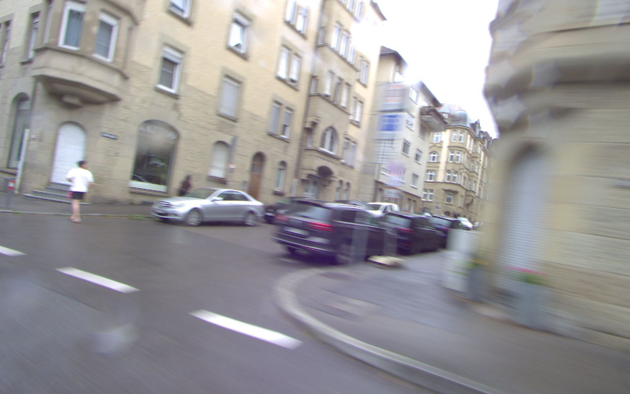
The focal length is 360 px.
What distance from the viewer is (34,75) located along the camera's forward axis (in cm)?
1506

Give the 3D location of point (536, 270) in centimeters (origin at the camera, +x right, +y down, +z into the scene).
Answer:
(339, 108, 532)

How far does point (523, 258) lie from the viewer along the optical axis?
19.6ft

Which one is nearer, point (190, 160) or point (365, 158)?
point (190, 160)

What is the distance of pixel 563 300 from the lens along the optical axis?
4.81m

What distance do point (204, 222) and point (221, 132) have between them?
7.50 m

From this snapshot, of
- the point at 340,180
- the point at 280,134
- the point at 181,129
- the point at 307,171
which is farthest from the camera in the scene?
the point at 340,180

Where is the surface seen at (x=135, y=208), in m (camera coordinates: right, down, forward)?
(-7.46, 0.48, 15.21)

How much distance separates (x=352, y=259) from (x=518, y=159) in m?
5.14

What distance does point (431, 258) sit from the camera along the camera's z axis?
495 inches

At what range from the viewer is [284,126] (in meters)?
25.7

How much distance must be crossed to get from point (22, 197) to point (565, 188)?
58.0 feet

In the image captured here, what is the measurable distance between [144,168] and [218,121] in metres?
4.96

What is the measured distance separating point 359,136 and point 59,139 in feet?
70.4

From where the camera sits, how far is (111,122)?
48.7ft

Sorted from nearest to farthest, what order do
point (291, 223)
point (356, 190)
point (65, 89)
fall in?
point (291, 223), point (65, 89), point (356, 190)

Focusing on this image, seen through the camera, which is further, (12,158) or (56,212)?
(12,158)

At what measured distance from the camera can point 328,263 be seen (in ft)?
30.1

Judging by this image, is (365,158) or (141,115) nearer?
(141,115)

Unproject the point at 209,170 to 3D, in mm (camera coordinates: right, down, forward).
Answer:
(-5492, -1327, 18980)

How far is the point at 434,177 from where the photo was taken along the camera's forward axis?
6456 cm

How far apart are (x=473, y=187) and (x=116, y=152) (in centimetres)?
5972

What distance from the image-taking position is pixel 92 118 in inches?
573
